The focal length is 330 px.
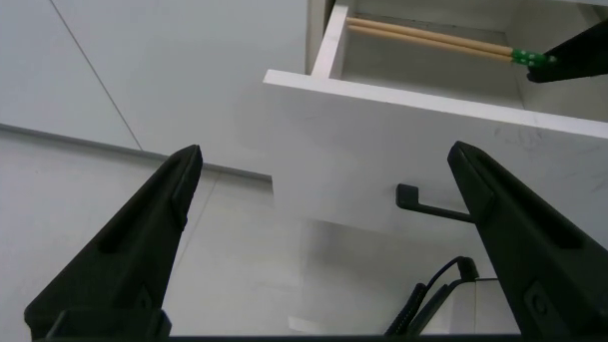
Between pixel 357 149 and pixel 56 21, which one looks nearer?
pixel 357 149

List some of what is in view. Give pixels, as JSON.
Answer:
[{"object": "chopsticks", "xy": [425, 39]}]

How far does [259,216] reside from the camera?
752mm

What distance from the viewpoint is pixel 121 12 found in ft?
1.616

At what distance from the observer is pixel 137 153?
87.9 centimetres

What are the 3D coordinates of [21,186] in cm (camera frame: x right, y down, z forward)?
(-73.8, 4.2, 82.9)

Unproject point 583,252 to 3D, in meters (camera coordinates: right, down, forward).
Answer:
(0.070, 0.020, 0.078)

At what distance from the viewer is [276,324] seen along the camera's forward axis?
0.611 metres

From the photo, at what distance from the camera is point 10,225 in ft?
2.505

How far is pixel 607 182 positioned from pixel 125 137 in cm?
83.4

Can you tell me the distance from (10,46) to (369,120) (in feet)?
2.430

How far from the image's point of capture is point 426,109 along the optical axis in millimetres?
242

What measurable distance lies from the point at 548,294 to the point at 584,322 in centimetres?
1.1

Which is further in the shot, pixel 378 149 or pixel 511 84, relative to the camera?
pixel 511 84

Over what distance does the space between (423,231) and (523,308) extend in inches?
11.98

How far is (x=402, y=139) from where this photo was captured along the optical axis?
271 mm

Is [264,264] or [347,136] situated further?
[264,264]

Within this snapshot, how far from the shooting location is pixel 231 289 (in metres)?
0.659
